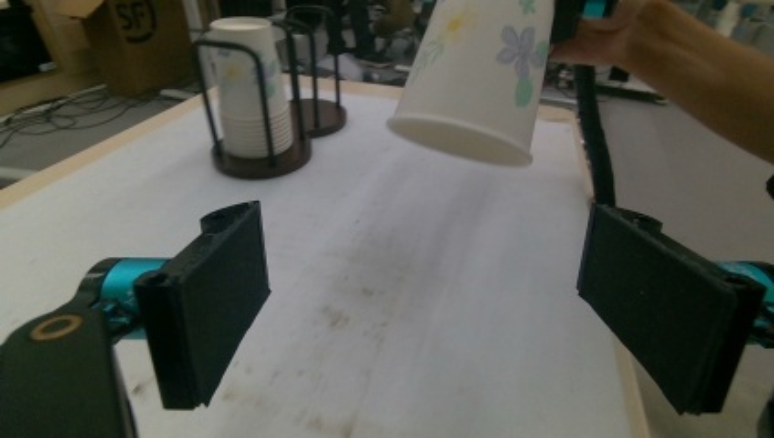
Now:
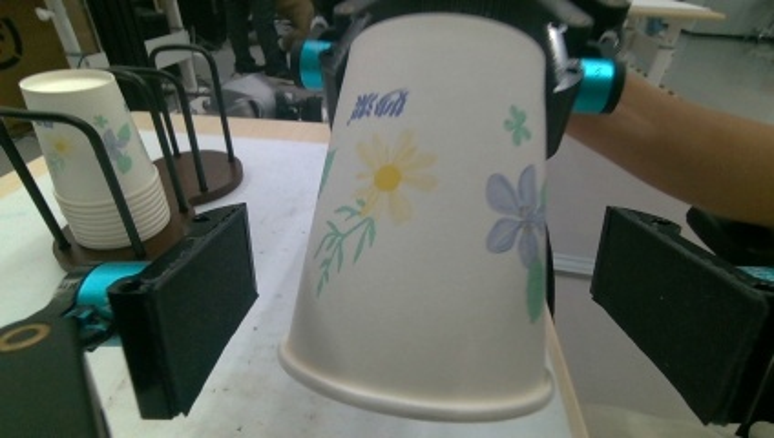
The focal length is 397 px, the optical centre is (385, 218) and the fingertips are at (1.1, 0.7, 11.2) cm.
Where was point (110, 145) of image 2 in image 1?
[263, 73]
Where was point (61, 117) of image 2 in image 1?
[238, 46]
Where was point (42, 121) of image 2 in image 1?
[224, 50]
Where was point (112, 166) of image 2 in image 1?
[264, 89]
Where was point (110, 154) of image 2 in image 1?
[263, 79]
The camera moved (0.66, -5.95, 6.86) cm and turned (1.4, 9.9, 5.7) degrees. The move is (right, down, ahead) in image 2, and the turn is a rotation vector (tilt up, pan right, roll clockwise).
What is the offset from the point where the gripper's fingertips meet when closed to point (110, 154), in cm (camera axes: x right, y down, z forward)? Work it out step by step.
Match in image 1: (263, 79)
Lens distortion: small
With the camera's turn undone = (263, 79) rotated by (-1.4, -9.9, -5.7) degrees = (170, 97)
Parallax in x = 170 − 110 = 60 px
Pixels from centre = 170 − 385 = -215 px
Depth = (focal length × move right − pixels from centre × move ahead) ÷ parallax = (397 × 0.66 − (-215) × 6.86) ÷ 60 = (262.02 − (-1474.9)) ÷ 60 = 1736.92 ÷ 60 = 28.9 cm
Right of the camera ≈ -20.3 cm
Down from the camera ≈ -4.7 cm
Offset = (right, down, depth) − fingertips = (-20.3, -4.7, 28.9) − (1.1, 0.7, 11.2) = (-21.4, -5.4, 17.7) cm
Between the fingers? no
